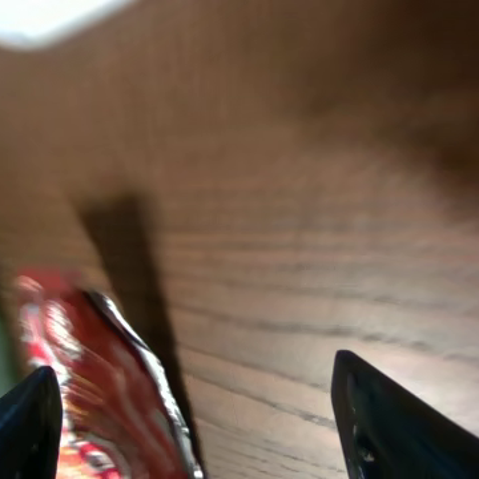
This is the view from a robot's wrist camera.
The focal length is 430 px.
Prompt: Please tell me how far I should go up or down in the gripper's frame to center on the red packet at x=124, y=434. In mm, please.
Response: down: 84 mm

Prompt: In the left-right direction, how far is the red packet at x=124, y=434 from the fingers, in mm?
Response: left: 26 mm

